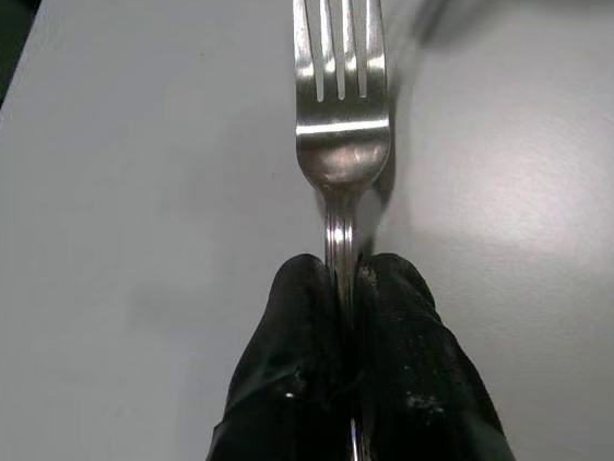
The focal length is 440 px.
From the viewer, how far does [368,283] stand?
8.4 centimetres

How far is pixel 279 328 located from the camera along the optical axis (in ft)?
0.232

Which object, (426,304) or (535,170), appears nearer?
(426,304)

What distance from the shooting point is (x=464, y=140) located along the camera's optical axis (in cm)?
11.3

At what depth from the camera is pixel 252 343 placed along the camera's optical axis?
0.235 ft

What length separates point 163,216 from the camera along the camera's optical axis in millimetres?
154

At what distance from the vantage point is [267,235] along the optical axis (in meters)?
0.128

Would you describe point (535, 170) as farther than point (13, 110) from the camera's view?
No

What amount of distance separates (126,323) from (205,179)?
0.056 meters

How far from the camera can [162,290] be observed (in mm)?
146

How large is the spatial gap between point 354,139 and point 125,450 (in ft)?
0.380

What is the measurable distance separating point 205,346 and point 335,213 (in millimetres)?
59

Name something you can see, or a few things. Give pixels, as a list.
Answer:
- white counter (126, 199)

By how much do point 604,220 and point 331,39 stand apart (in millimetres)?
80

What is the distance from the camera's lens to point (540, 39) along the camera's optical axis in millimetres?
113

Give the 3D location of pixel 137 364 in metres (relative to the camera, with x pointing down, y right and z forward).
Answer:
(0.043, -0.055, 0.142)

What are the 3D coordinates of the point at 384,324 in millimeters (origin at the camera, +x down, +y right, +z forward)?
(15, 13, 71)

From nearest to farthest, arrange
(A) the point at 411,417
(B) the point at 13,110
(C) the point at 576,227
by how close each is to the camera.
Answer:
(A) the point at 411,417
(C) the point at 576,227
(B) the point at 13,110
